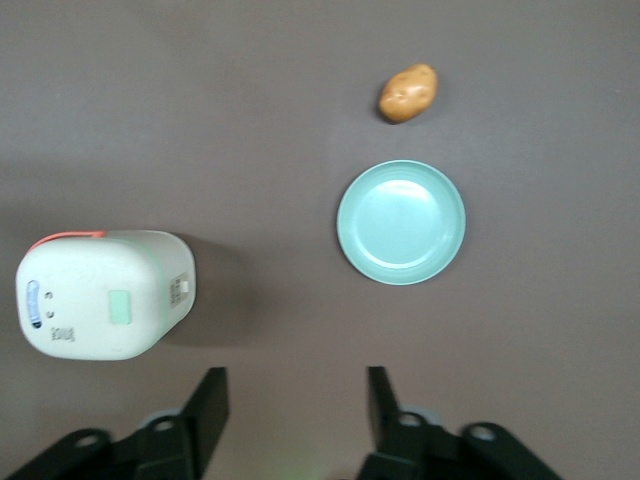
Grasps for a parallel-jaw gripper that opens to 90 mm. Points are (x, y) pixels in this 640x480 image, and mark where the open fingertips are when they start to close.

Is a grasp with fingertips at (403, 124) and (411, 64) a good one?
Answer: Yes

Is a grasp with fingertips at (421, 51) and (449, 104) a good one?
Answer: No

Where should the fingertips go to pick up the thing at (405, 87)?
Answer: [[395, 69], [420, 121]]

